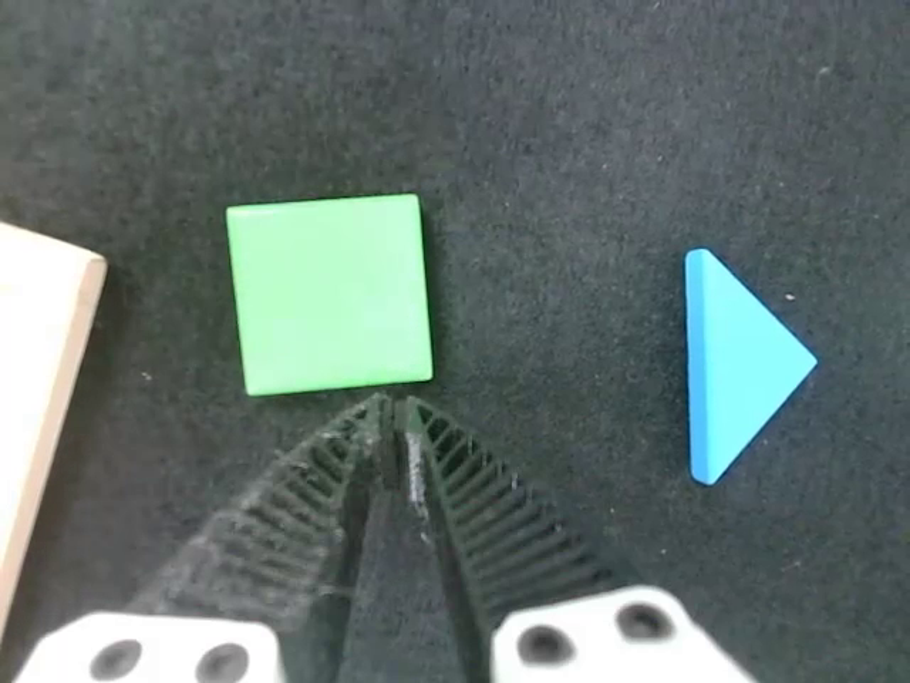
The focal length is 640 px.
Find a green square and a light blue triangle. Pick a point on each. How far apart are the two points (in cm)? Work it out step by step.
Green square: at (330, 292), depth ≈ 12.3 cm
Light blue triangle: at (740, 363), depth ≈ 13.1 cm
Gap across the image ≈ 8.3 cm
Depth gap = 13.1 - 12.3 = 0.8 cm
Total distance = √(gap across the image² + depth gap²) = √(8.3² + 0.8²) = 8.3 cm
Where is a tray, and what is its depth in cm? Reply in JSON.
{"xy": [36, 386], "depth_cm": 12.5}
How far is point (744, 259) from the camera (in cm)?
13.8
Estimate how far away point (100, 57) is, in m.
0.123
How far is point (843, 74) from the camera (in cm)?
13.6
